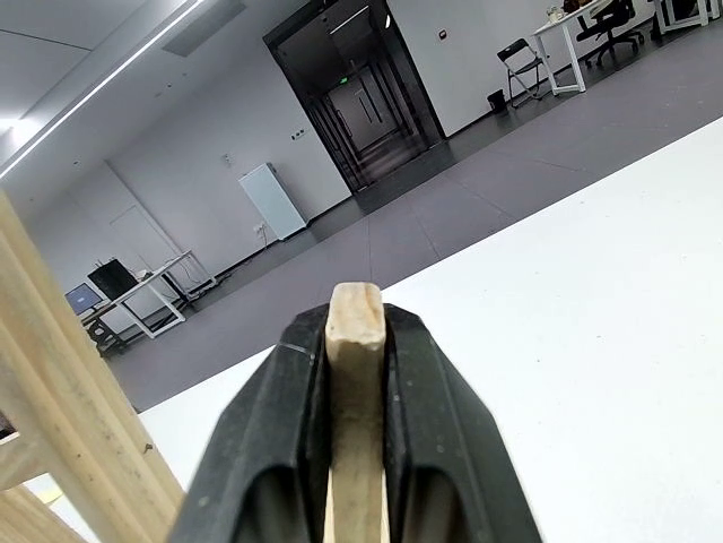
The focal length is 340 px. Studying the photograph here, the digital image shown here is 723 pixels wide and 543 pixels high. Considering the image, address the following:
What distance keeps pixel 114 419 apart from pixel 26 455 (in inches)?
2.03

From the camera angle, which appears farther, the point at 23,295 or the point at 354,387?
the point at 23,295

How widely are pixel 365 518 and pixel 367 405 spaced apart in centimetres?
3.6

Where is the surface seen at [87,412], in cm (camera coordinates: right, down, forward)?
(-11.0, 4.9, 13.9)

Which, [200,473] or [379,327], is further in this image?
[379,327]

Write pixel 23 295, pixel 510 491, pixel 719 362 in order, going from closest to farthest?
pixel 510 491 < pixel 23 295 < pixel 719 362

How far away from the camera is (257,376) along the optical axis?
0.065 meters

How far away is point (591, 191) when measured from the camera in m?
0.354

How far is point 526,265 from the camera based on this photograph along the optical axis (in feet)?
1.018

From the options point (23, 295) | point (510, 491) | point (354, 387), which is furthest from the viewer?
point (23, 295)

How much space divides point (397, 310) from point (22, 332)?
140 millimetres

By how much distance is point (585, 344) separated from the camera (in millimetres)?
212

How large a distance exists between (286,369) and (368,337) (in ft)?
0.058

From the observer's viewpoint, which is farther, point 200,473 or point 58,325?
point 58,325

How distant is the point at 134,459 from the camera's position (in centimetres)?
15.2

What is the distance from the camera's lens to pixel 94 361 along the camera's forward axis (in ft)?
0.483

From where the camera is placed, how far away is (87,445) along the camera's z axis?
0.137 meters

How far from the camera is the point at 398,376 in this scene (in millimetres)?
64

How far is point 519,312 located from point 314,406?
0.797ft

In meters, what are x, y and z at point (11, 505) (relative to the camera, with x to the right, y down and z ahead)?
(-0.194, 0.119, 0.184)

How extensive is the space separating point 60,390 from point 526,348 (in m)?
0.249

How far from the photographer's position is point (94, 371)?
0.479ft

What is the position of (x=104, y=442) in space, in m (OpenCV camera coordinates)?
(-0.106, 0.063, 0.142)
